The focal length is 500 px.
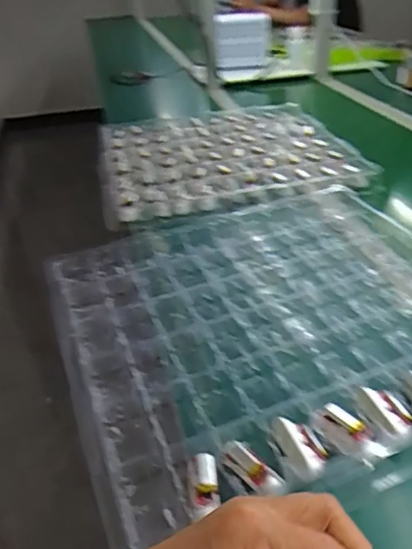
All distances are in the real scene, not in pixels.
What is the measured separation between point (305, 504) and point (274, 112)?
1.031m

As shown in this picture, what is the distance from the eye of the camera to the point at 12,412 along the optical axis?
1.549 meters

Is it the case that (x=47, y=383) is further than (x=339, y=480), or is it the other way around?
(x=47, y=383)

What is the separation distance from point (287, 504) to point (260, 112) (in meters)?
1.035

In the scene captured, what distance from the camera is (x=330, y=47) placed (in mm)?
1578

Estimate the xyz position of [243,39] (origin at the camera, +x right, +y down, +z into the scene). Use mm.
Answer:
(112, -688, 1532)

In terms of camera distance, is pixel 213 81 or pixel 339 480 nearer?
pixel 339 480

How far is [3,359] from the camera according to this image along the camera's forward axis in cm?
161.5

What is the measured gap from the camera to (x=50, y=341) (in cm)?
162.5

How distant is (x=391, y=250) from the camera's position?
65.7 centimetres

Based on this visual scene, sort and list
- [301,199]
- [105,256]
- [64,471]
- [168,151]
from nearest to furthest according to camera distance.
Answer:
[105,256], [301,199], [168,151], [64,471]

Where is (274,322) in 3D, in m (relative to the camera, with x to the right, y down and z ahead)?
(0.079, 0.056, 0.571)

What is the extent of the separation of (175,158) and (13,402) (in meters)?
1.012

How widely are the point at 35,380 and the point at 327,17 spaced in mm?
1388

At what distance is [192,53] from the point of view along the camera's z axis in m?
2.122

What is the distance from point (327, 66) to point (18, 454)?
1440 millimetres

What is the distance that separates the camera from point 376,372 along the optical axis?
1.471ft

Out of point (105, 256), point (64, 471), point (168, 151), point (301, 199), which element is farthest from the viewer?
point (64, 471)

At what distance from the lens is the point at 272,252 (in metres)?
0.704

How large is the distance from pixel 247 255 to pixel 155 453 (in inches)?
13.89

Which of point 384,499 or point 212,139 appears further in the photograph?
point 212,139

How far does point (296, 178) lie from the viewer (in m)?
0.854

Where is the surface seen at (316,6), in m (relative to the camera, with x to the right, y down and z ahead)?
(0.313, -0.748, 1.450)
